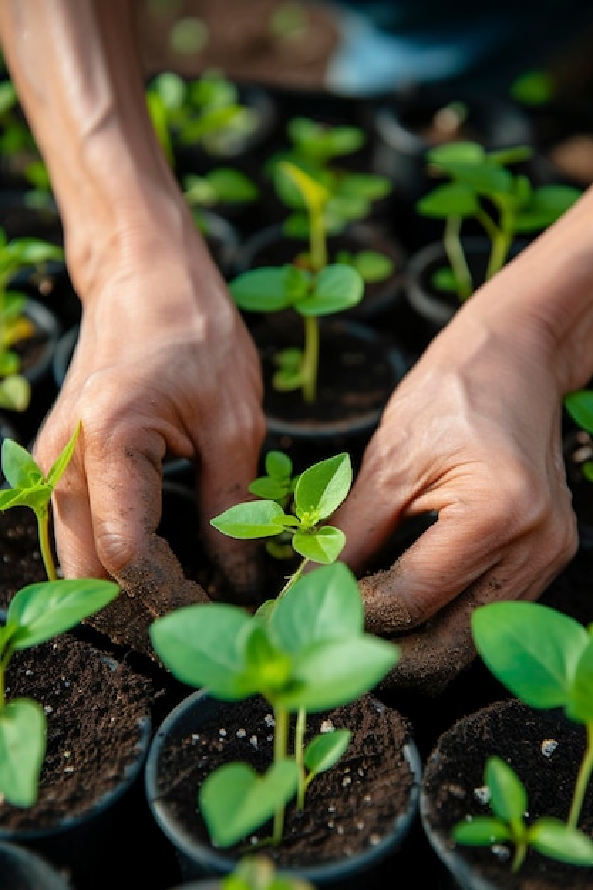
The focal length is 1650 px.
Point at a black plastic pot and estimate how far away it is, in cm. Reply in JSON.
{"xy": [225, 860], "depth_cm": 48.2}
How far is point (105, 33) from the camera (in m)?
0.71
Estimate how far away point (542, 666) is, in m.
0.47
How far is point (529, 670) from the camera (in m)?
0.47
